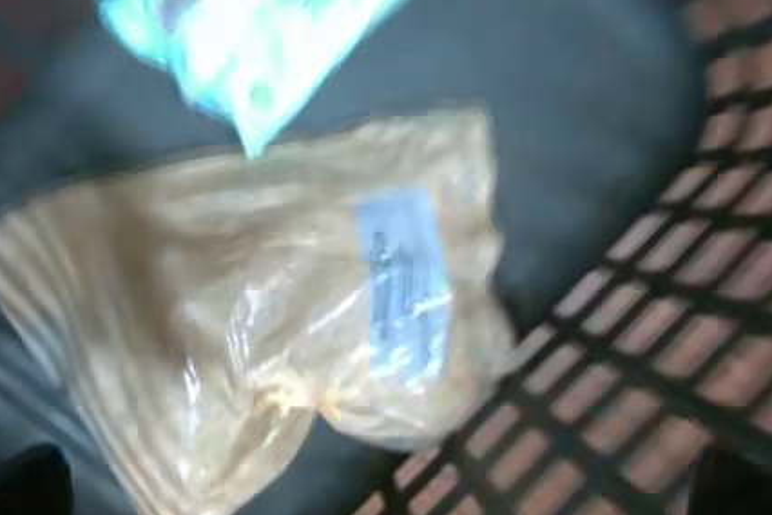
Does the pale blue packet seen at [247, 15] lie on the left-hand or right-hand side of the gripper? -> left
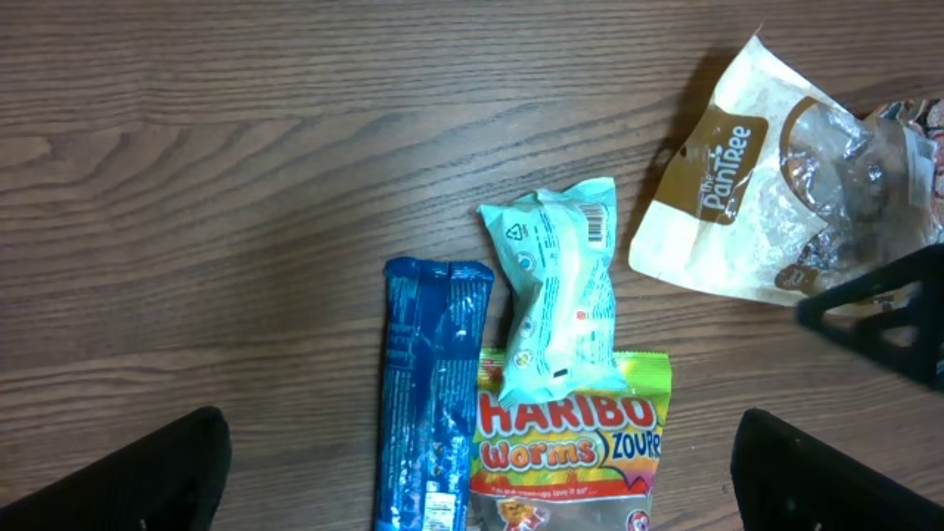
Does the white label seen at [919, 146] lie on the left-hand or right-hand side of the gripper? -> right
